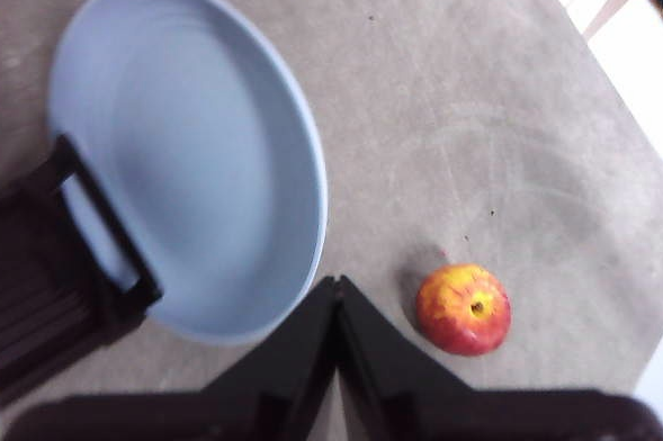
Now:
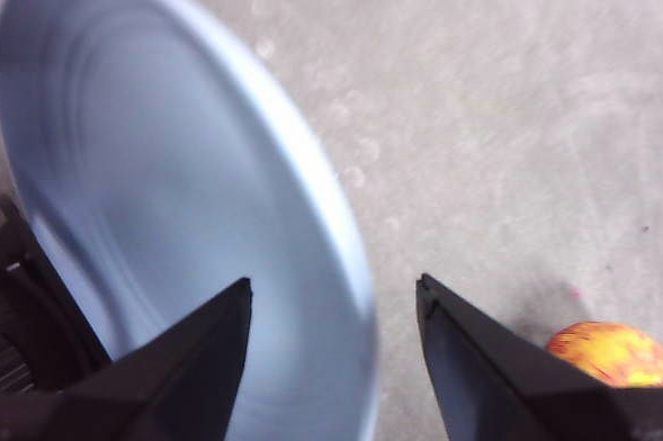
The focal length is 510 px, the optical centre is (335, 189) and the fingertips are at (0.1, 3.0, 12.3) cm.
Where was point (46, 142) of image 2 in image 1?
[88, 110]
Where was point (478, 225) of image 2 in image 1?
[377, 200]
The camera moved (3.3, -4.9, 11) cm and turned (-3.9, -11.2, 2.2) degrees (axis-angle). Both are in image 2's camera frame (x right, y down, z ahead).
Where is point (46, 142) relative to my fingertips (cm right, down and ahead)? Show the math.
Same point in image 1: (88, 110)
Lens distortion: small
With the camera's turn undone = (88, 110) rotated by (3.9, 11.2, -2.2) degrees = (196, 88)
Shift in x = 196 - 46 = 150 px
Pixels from centre = 196 - 335 = -139 px
Depth = (focal length × move right - pixels from centre × move ahead) / shift = (510 × 3.3 - (-139) × 11) / 150 = (1683 - (-1529)) / 150 = 3212 / 150 = 21.4 cm
Right of the camera = (x - centre x) × depth / focal length = (46 - 335) × 21.4 / 510 = -12.1 cm
Down from the camera = (y - centre y) × depth / focal length = (142 - 189) × 21.4 / 510 = -2.0 cm
Offset = (right, down, depth) - fingertips = (-12.1, -2.0, 21.4) - (0.1, 3.0, 12.3) = (-12.2, -5.0, 9.1) cm
If I closed now, would that point be between the fingertips? no
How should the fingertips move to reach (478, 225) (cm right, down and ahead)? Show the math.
Same point in image 1: (377, 200)
Lens distortion: small
With the camera's turn undone = (377, 200) rotated by (3.9, 11.2, -2.2) degrees = (480, 161)
Shift in y = 161 - 225 = -64 px
Pixels from centre = 161 - 189 = -28 px
Depth = (focal length × move down - pixels from centre × move ahead) / shift = (510 × (-4.9) - (-28) × 11) / (-64) = (-2499 - (-308)) / (-64) = -2191 / (-64) = 34.2 cm
Right of the camera = (x - centre x) × depth / focal length = (478 - 335) × 34.2 / 510 = 9.6 cm
Down from the camera = (y - centre y) × depth / focal length = (225 - 189) × 34.2 / 510 = 2.4 cm
Offset = (right, down, depth) - fingertips = (9.6, 2.4, 34.2) - (0.1, 3.0, 12.3) = (9.5, -0.6, 21.9) cm
If I closed now, would that point be between the fingertips? no
